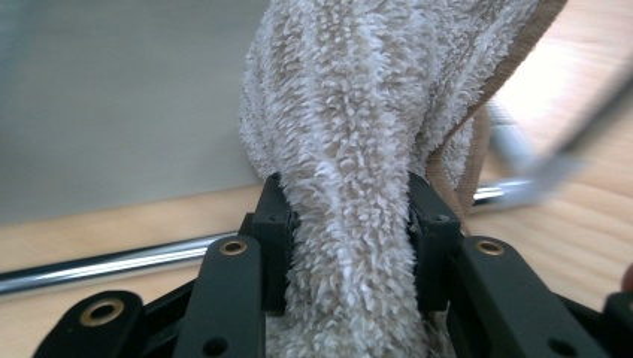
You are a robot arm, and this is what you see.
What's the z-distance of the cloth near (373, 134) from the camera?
7.7 centimetres
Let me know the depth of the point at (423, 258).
7.3 centimetres
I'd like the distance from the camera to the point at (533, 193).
13.3 centimetres
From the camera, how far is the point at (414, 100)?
8.1 centimetres
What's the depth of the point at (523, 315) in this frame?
5.2 centimetres
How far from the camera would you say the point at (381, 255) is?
7.1 centimetres
